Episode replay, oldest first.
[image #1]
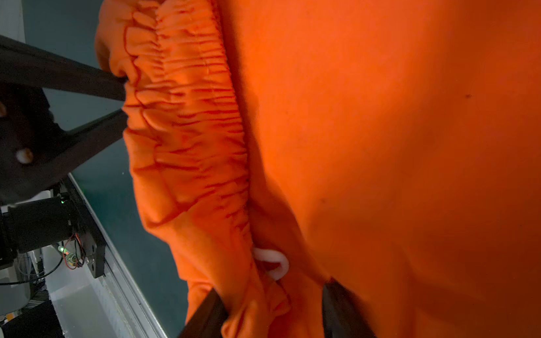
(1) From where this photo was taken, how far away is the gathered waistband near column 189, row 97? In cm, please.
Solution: 9.7
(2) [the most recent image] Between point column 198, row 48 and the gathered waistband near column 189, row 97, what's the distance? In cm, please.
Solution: 2.0
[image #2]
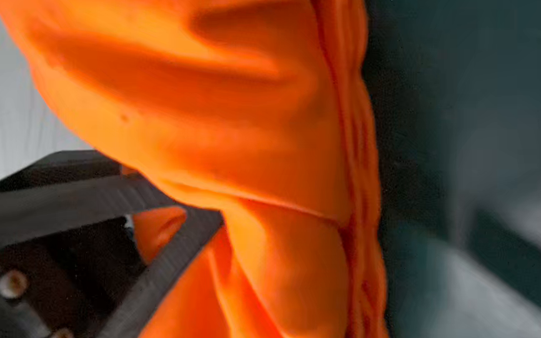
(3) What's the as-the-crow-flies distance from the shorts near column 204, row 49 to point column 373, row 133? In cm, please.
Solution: 5.0
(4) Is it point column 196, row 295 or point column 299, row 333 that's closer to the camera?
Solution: point column 299, row 333
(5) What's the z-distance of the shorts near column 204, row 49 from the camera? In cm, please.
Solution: 8.5
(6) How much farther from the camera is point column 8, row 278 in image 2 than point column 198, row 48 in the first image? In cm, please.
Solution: 2.6
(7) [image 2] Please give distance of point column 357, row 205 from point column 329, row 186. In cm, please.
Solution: 1.5
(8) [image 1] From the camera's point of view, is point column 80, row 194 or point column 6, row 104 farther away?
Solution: point column 80, row 194
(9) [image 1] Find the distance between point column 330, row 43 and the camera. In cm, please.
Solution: 7.5
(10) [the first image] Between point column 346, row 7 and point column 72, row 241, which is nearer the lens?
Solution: point column 346, row 7
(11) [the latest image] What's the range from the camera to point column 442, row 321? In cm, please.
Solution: 10.7
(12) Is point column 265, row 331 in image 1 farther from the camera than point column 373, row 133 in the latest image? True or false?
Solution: false
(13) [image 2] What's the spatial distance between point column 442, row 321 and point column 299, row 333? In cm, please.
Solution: 3.9
